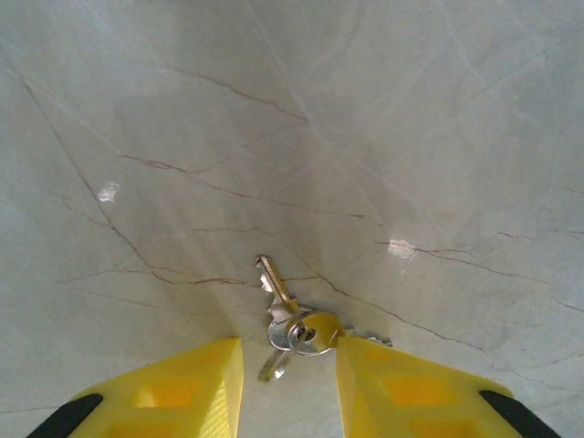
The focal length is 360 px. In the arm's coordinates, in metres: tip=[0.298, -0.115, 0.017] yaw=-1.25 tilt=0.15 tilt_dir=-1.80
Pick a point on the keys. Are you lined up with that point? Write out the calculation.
Keys: pixel (301, 329)
Going straight down, the gripper lands at: (289, 352)
Offset right in the picture ≈ 0.003 m
Offset up in the picture ≈ 0.009 m
Picture right, in the arm's axes = (cos(yaw), sin(yaw)) = (cos(-1.25), sin(-1.25)) = (0.315, -0.949)
Picture up, in the arm's axes = (-sin(yaw), cos(yaw)) = (0.949, 0.315)
Move = offset right × picture right + offset up × picture up = 0.003 × (0.315, -0.949) + 0.009 × (0.949, 0.315) = (0.009, 0.000) m
Target = tip + move = (0.298, -0.115) + (0.009, 0.000) = (0.307, -0.115) m
Distance to move = √(0.009² + 0.000²) = 0.009 m
Lined up (within 0.02 m)? 0.009 < 0.02, so yes
